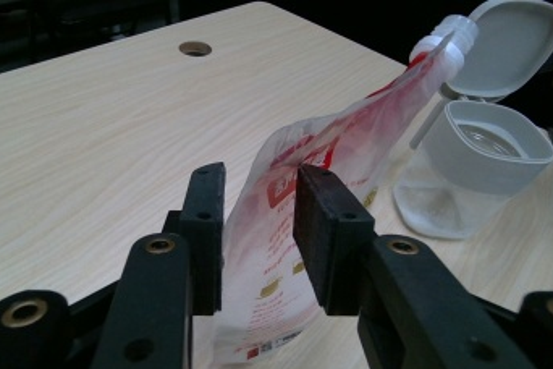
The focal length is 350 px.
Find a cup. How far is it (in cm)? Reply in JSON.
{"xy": [484, 152], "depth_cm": 25.7}
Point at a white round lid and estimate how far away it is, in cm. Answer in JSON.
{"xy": [521, 25], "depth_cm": 26.2}
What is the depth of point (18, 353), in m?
0.05
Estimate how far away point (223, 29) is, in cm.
58.1
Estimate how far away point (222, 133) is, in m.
0.40
